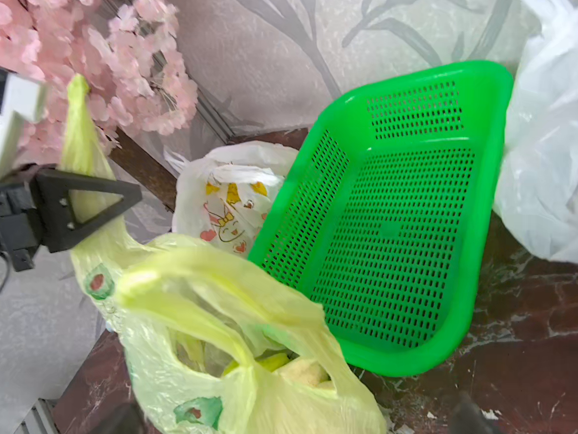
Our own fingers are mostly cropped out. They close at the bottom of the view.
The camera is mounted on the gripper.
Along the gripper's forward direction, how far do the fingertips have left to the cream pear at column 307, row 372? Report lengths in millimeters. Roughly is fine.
96
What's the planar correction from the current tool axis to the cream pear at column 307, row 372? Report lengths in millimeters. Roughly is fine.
right 10; down 92
